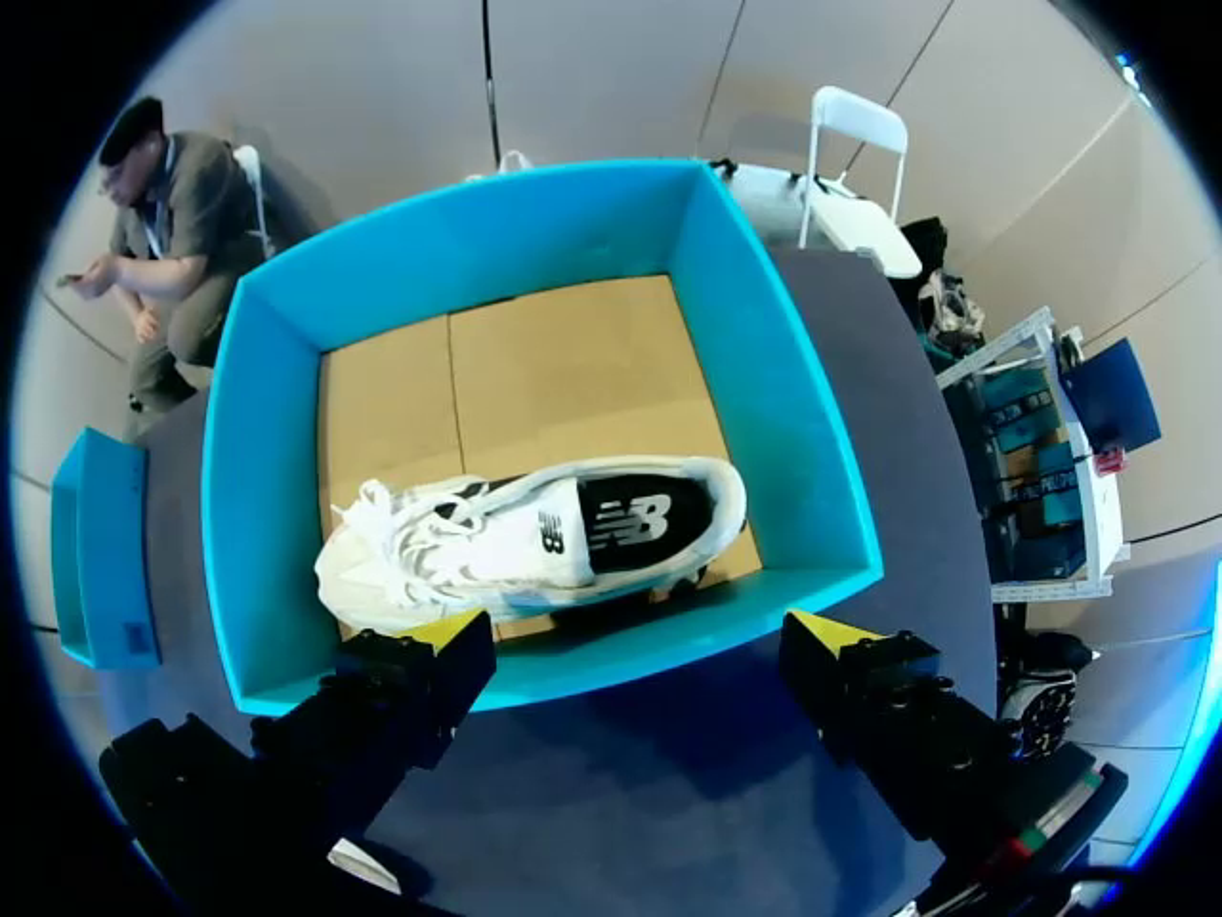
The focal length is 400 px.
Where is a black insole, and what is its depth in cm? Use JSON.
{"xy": [642, 516], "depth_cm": 25.8}
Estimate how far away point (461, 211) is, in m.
0.216
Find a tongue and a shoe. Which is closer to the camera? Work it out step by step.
Tongue: pixel (531, 543), depth ≈ 19.0 cm
Shoe: pixel (596, 530), depth ≈ 25.5 cm
Depths: 19.0 < 25.5
Closer: tongue
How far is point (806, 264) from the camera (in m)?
0.402
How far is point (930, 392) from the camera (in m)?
0.389
